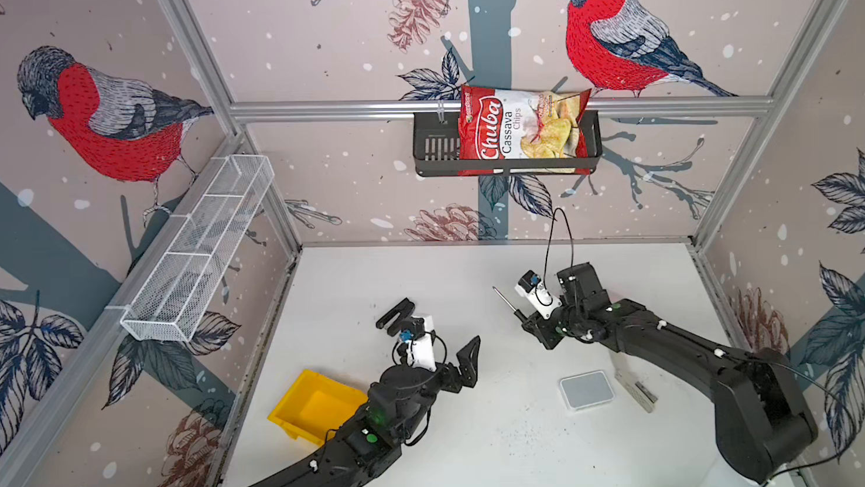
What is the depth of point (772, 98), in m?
0.926
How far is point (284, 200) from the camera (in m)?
1.157
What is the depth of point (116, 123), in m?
0.682
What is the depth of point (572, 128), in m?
0.883
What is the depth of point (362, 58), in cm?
88.8
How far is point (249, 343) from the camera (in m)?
1.064
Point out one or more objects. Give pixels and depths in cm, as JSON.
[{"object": "red cassava chips bag", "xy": [495, 123], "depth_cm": 89.0}, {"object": "white wire mesh shelf", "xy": [164, 303], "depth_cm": 71.0}]
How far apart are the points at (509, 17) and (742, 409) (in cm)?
79.1
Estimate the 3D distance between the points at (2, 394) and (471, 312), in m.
0.798
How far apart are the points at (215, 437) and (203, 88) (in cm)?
73.5
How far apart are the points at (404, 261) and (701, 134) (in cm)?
83.8
